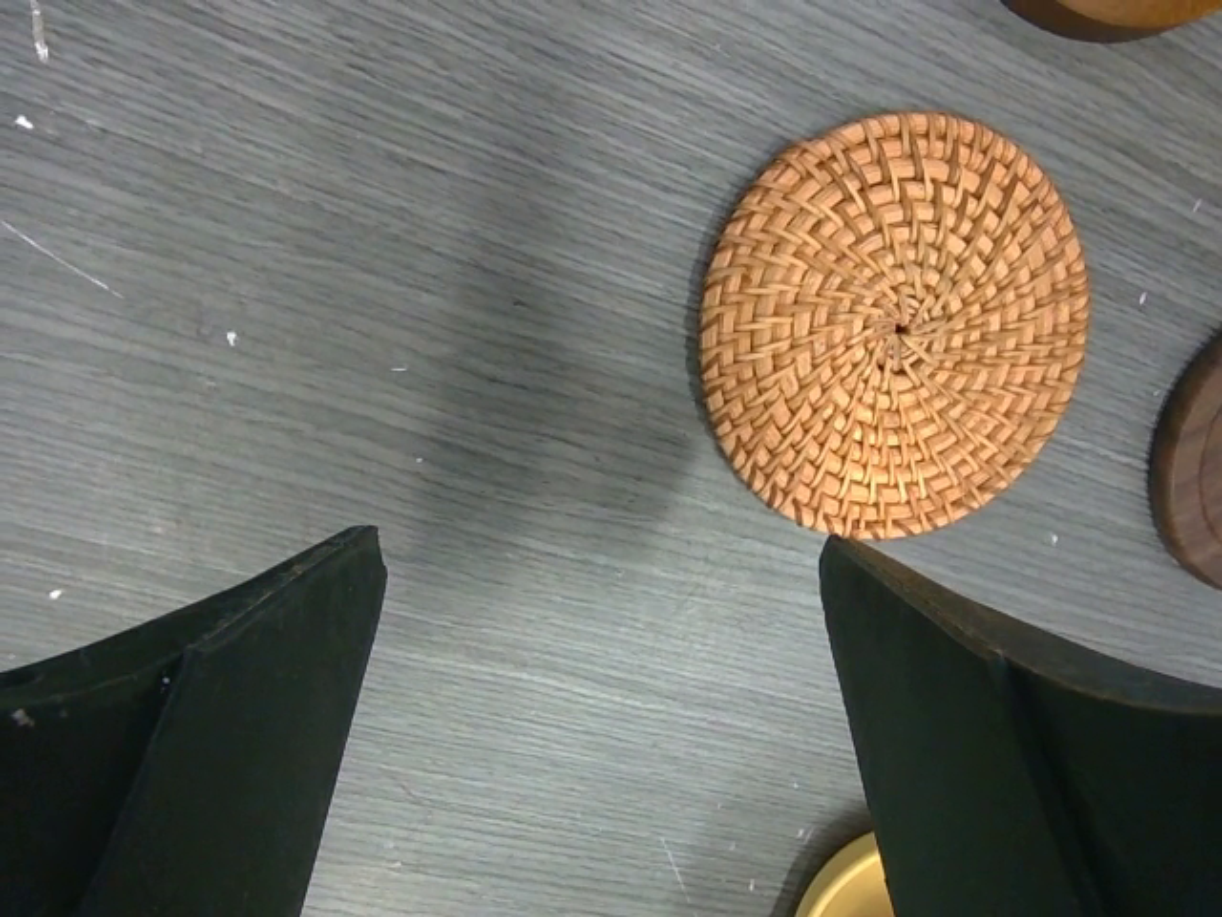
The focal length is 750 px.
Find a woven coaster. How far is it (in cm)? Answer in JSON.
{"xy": [898, 297], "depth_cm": 18.5}
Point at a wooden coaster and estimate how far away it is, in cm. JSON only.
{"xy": [1186, 457], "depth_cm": 21.0}
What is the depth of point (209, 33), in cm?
15.2
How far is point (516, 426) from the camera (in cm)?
18.1
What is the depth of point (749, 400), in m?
0.18
